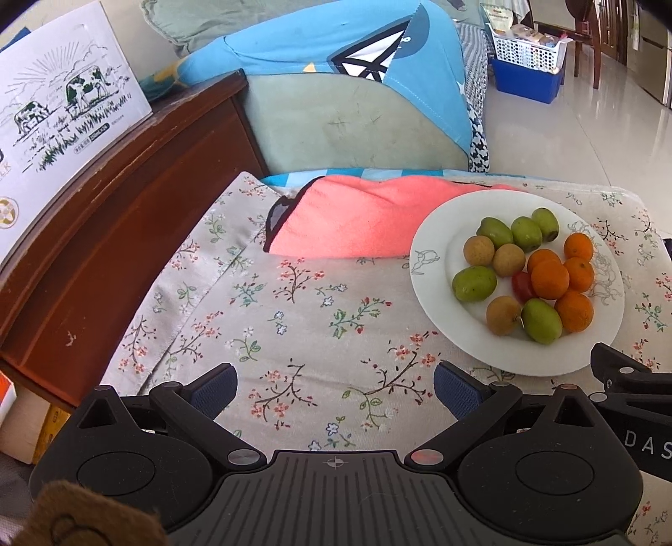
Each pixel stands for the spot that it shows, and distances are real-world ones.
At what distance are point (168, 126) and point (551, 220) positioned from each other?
0.413m

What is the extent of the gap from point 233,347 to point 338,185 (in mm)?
207

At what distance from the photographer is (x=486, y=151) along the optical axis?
1.476ft

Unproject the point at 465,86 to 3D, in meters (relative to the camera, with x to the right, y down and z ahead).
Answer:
(0.163, -0.260, 0.313)

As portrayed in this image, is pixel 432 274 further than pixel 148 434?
Yes

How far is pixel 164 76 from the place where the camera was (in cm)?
40.3

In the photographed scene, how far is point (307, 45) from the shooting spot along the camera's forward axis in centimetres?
30.5

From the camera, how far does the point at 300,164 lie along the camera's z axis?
0.473 meters

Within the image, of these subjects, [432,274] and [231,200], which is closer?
[432,274]

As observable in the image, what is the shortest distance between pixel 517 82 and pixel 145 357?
6.177 feet

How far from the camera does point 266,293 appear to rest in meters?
0.308

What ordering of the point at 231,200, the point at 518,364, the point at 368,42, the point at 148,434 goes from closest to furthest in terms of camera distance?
the point at 148,434
the point at 518,364
the point at 368,42
the point at 231,200

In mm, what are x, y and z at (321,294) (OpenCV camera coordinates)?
(-14, 3, 290)

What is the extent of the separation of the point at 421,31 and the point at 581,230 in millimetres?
274

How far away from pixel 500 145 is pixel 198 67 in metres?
1.050

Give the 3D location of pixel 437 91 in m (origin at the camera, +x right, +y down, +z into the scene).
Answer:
(0.120, -0.236, 0.305)

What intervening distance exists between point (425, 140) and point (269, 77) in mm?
234

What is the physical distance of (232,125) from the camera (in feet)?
1.291

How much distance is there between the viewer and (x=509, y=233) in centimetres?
24.6

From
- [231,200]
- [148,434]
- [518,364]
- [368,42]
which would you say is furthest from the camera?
[231,200]

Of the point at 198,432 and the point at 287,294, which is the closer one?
the point at 198,432

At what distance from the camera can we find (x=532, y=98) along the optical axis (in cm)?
120.4

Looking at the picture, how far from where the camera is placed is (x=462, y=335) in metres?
0.215
